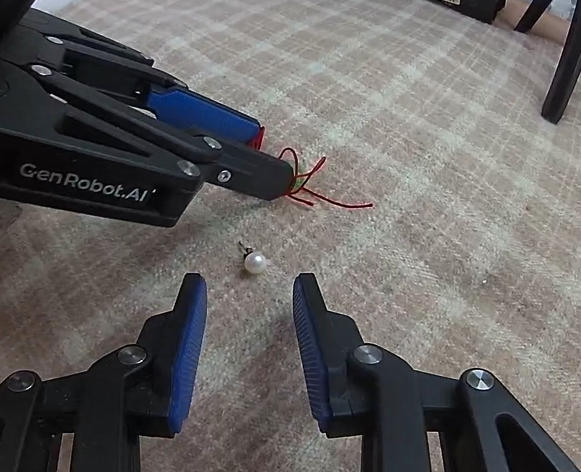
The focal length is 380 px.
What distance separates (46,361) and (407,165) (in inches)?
7.21

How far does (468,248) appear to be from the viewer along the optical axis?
147mm

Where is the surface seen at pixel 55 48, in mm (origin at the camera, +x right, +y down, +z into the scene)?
(-80, -63, 98)

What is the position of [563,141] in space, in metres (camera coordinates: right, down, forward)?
(0.170, -0.050, 0.180)

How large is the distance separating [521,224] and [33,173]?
7.29 inches

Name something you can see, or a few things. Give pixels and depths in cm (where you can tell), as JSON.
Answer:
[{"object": "white pearl earring", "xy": [255, 261], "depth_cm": 14.4}, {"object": "red cord", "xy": [328, 199]}]

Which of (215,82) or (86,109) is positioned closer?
(86,109)

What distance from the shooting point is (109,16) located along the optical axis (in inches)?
11.19

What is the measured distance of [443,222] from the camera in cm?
15.4

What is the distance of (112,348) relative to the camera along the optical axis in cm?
12.7

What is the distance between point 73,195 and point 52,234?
0.332 feet

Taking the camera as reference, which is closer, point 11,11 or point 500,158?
point 11,11

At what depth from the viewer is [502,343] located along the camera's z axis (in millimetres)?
124

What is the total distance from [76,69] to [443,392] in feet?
0.518

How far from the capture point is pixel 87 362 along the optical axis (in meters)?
0.124

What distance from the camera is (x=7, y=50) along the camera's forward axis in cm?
7.5

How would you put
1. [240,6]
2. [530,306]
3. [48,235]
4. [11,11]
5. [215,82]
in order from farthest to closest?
1. [240,6]
2. [215,82]
3. [48,235]
4. [530,306]
5. [11,11]

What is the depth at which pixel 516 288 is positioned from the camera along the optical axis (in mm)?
135
